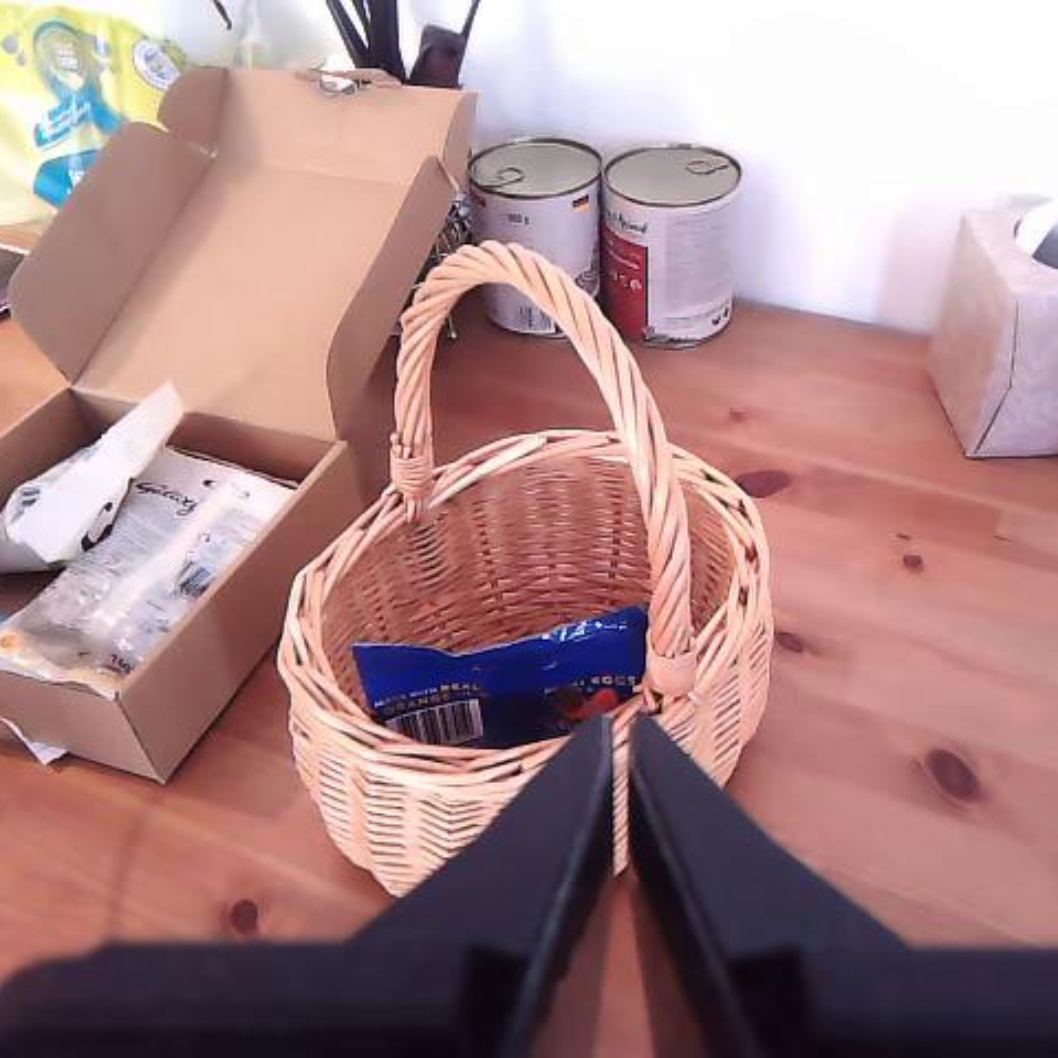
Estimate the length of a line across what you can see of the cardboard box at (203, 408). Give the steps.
Physical size ~ 24.0 cm
Edges: (13, 311), (361, 488)
Apparent size = sqrt((361 - 13)**2 + (488 - 311)**2) = 390 px
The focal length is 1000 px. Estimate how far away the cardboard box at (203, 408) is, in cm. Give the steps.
Depth = focal length * physical size / apparent size = 1000 * 24.0 / 390 = 61.5 cm
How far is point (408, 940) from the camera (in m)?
0.078
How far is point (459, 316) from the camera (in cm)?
80.8
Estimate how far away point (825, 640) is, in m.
0.550
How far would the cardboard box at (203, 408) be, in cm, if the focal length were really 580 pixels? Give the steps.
Depth = focal length * physical size / apparent size = 580 * 24.0 / 390 = 35.7 cm
